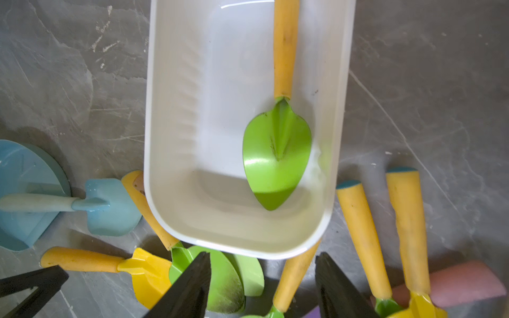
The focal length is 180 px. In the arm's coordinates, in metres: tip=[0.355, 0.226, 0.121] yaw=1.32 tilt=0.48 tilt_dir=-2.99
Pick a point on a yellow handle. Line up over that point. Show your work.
Yellow handle: at (356, 211)
Going straight down, the gripper lands at: (279, 205)
Error right in the picture ~ 0.074 m
Error up in the picture ~ 0.005 m, after correcting for the viewing angle (in raw pixels, the point is below the landing spot)
Picture right, in the arm's axes = (cos(yaw), sin(yaw)) = (cos(1.32), sin(1.32)) = (0.248, 0.969)
Picture up, in the arm's axes = (-sin(yaw), cos(yaw)) = (-0.969, 0.248)
Move = error right * picture right + error up * picture up = 0.074 * (0.248, 0.969) + 0.005 * (-0.969, 0.248) = (0.014, 0.073) m
Target = tip + move = (0.355, 0.226) + (0.014, 0.073) = (0.369, 0.299) m
Distance to move = sqrt(0.014**2 + 0.073**2) = 0.074 m
Lined up to begin with (within 0.02 m)? 0.074 >= 0.02, so no
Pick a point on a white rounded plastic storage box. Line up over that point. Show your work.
White rounded plastic storage box: at (211, 75)
Going straight down, the gripper lands at: (279, 205)
Error right in the picture ~ -0.083 m
Error up in the picture ~ 0.141 m
Picture right, in the arm's axes = (cos(yaw), sin(yaw)) = (cos(1.32), sin(1.32)) = (0.248, 0.969)
Picture up, in the arm's axes = (-sin(yaw), cos(yaw)) = (-0.969, 0.248)
Move = error right * picture right + error up * picture up = -0.083 * (0.248, 0.969) + 0.141 * (-0.969, 0.248) = (-0.157, -0.045) m
Target = tip + move = (0.355, 0.226) + (-0.157, -0.045) = (0.198, 0.181) m
Distance to move = sqrt((-0.157)**2 + (-0.045)**2) = 0.163 m
Lined up to begin with (within 0.02 m)? 0.163 >= 0.02, so no
